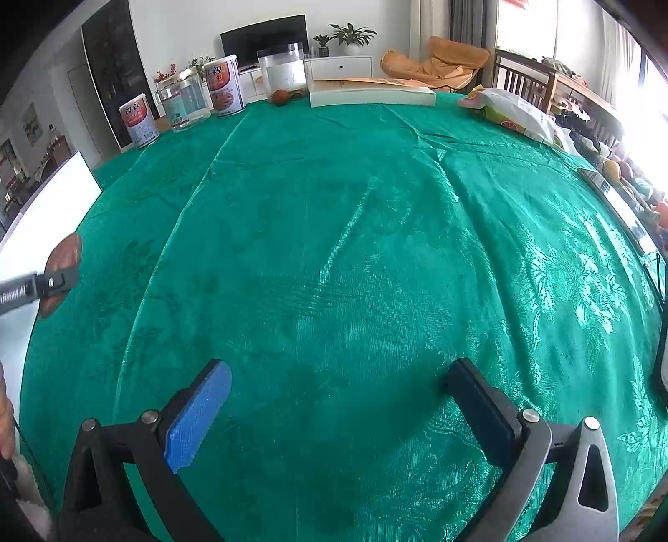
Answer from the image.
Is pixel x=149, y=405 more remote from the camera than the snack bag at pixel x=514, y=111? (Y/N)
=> N
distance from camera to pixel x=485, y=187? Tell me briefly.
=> 19.0 centimetres from the camera.
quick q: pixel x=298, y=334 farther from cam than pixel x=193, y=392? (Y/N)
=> Y
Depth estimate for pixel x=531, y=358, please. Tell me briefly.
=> Estimated at 10.7 centimetres.
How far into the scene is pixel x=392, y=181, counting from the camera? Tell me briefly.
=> Maybe 19.7 centimetres.
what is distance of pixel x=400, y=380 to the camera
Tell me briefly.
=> 11.1 centimetres from the camera.
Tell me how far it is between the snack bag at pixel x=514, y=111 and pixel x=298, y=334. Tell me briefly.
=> Estimated: 43.3 centimetres.
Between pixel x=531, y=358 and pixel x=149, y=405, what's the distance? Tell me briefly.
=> Looks like 21.5 centimetres.
